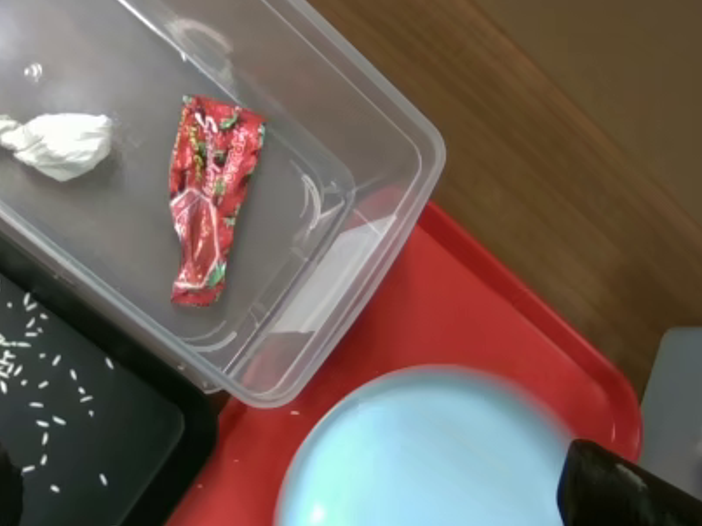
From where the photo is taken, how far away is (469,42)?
0.505 meters

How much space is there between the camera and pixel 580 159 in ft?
1.766

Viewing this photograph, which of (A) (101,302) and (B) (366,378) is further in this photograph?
(B) (366,378)

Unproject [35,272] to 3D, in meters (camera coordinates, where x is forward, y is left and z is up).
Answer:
(0.288, 0.170, -0.005)

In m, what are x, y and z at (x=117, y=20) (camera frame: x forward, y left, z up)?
(0.352, 0.151, 0.158)

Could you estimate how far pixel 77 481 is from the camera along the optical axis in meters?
0.287

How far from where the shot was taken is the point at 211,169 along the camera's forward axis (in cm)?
34.9

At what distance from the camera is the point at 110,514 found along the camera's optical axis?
29.1 cm

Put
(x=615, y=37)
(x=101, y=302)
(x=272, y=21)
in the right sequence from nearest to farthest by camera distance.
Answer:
1. (x=101, y=302)
2. (x=272, y=21)
3. (x=615, y=37)

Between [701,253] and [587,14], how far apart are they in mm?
259

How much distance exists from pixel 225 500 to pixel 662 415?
36.2 cm

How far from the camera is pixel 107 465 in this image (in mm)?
295

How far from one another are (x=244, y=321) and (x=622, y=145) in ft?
1.369

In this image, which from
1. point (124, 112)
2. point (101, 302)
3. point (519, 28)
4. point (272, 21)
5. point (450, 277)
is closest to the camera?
point (101, 302)

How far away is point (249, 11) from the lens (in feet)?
1.051

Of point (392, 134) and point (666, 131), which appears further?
point (666, 131)

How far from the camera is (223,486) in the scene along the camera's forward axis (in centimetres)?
32.3

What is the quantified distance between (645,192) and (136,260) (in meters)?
0.479

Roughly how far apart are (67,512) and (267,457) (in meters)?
0.115

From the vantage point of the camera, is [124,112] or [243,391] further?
[124,112]

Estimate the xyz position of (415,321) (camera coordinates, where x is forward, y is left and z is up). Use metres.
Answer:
(0.411, -0.044, -0.042)

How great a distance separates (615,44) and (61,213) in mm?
545

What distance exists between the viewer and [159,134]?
1.146 ft
